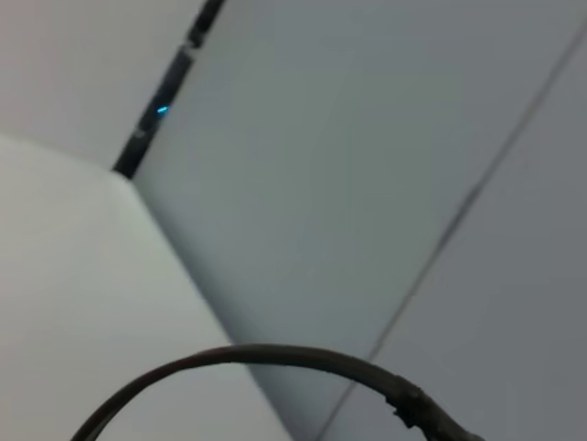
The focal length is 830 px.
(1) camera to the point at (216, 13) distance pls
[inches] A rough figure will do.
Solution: 32
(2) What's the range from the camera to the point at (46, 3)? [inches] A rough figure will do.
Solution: 28
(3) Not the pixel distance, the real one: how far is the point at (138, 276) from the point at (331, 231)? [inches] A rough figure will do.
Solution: 6
